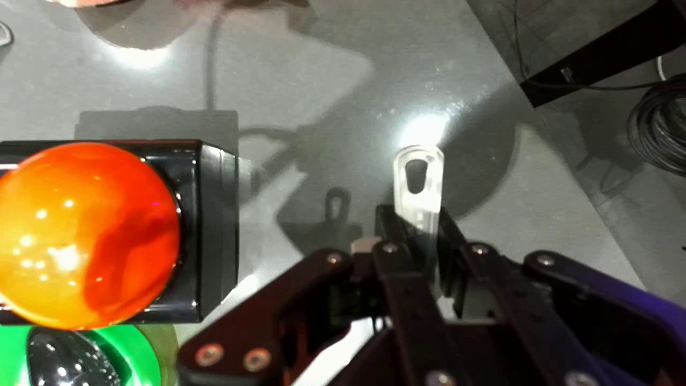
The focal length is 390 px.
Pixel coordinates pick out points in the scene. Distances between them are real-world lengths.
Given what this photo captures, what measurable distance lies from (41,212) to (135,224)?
34 mm

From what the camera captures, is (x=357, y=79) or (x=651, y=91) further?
(x=651, y=91)

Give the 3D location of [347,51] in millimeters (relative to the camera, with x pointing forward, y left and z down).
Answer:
(279, -2, -101)

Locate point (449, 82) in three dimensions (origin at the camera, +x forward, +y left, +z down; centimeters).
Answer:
(27.8, -7.5, -7.8)

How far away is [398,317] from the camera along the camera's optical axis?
0.289 feet

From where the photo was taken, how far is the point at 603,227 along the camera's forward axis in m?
0.28

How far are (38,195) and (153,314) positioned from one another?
78 mm

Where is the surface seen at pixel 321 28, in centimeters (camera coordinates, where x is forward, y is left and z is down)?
(27.9, 1.6, -11.8)

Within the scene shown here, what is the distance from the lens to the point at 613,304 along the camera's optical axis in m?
0.10

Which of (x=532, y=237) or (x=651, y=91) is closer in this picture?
(x=532, y=237)

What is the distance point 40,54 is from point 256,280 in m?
0.22

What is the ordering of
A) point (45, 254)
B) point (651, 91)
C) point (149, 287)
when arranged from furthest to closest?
point (651, 91)
point (149, 287)
point (45, 254)

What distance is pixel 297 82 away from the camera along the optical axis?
279 mm

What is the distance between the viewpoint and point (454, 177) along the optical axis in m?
0.28

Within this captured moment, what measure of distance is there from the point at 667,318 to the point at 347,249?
0.649 ft

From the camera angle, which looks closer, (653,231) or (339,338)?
(339,338)

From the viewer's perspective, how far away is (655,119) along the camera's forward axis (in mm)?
549

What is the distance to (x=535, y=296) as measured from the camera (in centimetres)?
9.7

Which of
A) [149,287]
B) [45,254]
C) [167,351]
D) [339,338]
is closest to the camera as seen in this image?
[339,338]

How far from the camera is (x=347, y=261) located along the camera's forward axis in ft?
0.39

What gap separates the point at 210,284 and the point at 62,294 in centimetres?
6.8

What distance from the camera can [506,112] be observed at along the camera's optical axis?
27.8 centimetres

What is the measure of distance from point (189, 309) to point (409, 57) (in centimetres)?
21.4
